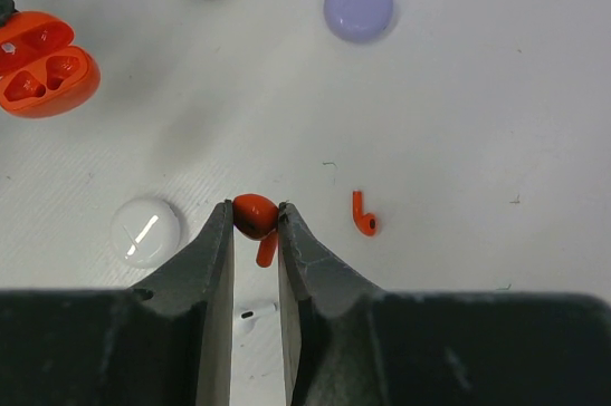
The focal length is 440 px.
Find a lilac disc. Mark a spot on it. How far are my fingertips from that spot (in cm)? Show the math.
Where the fingertips would meet: at (258, 211), depth: about 14.9 cm
Lilac disc: at (359, 1), depth: about 30.7 cm
Ahead = object depth - fingertip depth = 30.7 - 14.9 = 15.8 cm
Right of the fingertips: about 6.9 cm
Down from the fingertips: about -13.0 cm
Straight-line distance = sqrt(ahead^2 + right^2 + down^2) = sqrt(15.8^2 + 6.9^2 + (-13.0)^2) = 21.6 cm
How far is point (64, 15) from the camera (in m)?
0.355
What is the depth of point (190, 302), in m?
0.068
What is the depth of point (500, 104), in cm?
30.0
